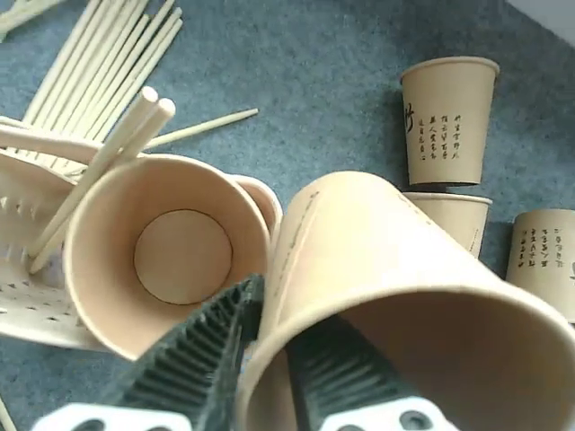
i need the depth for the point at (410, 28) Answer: approximately 39.0 centimetres
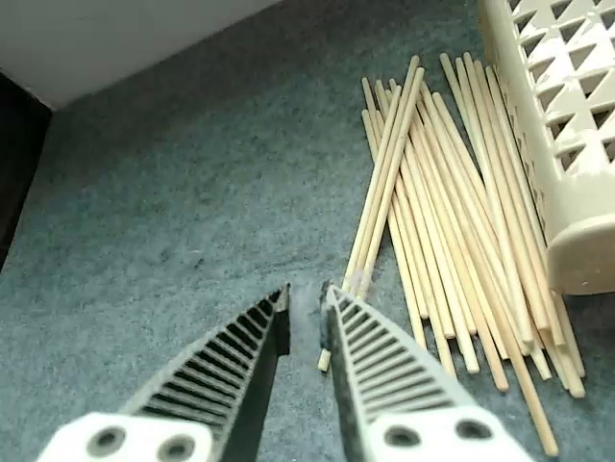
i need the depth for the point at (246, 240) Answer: approximately 32.2 centimetres
